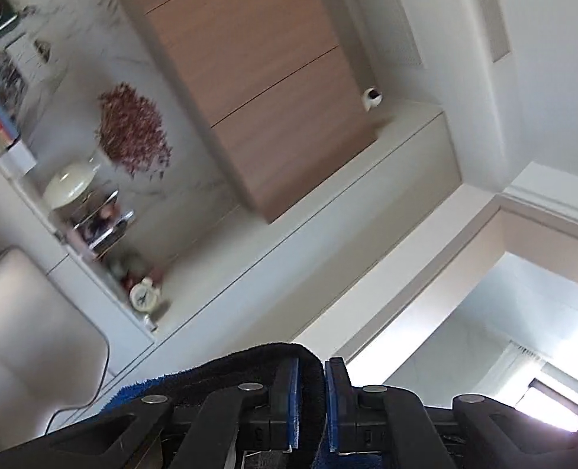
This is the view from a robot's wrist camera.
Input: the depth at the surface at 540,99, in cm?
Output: 138.3 cm.
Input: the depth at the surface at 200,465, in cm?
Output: 6.6 cm.
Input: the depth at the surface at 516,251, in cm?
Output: 169.5 cm.
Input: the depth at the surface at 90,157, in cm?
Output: 123.0 cm.
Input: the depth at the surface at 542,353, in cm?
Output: 212.4 cm.
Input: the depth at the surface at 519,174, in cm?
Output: 161.6 cm.
